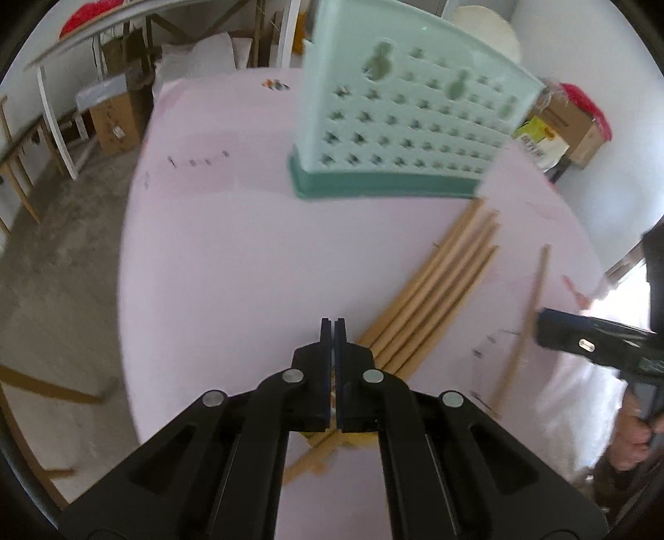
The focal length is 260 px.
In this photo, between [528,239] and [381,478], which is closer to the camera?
[381,478]

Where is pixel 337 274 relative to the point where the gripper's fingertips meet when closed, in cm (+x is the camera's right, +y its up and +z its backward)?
(0.2, 2.9, -0.2)

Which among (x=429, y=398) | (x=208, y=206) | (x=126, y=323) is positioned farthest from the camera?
(x=208, y=206)

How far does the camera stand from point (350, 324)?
0.391ft

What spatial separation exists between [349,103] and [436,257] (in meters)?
0.106

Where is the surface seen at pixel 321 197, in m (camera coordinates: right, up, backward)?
(-0.008, 0.043, -0.163)

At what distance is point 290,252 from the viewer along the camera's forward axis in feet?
0.441

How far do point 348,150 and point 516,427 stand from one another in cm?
20.0

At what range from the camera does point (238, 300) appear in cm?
11.5

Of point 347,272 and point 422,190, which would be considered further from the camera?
point 422,190

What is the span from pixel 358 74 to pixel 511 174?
284 millimetres

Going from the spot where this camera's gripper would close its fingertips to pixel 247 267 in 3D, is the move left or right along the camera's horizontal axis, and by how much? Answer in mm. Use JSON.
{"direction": "left", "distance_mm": 43}

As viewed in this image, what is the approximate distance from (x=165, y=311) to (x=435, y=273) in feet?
0.496

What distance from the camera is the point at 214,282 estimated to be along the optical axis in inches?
4.59

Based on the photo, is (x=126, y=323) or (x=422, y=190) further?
(x=422, y=190)

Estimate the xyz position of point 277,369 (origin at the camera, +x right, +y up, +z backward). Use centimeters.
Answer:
(-2.4, -4.5, -10.1)

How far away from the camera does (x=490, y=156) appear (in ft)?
0.576

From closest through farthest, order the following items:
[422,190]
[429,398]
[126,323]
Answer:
1. [429,398]
2. [126,323]
3. [422,190]

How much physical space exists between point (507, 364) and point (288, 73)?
478mm

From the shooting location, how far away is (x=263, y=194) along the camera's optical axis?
0.156 metres

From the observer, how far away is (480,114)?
0.445ft

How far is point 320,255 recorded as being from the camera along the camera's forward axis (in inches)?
5.40

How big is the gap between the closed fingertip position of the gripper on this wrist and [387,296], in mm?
34

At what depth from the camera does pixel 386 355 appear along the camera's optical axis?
11.6 centimetres

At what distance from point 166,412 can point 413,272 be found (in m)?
0.149

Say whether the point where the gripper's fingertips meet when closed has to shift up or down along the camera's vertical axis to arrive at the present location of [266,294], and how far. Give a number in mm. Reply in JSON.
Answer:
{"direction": "up", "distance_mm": 20}

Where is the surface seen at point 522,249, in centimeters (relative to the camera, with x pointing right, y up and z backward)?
(16.9, 1.4, -18.3)
